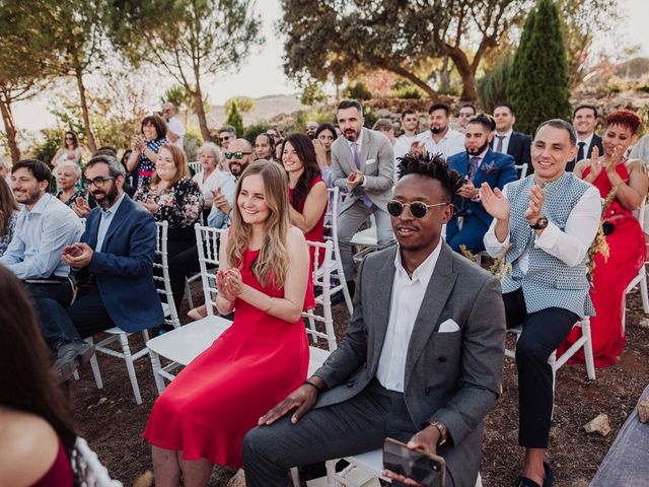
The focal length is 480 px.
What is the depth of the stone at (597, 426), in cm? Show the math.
Edge pixels: (583, 427), (610, 427)
Real size ≈ 17.0 cm
Apparent size = 610 - 583 = 27 px
Depth = focal length × real size / apparent size = 480 × 17.0 / 27 = 302.2 cm
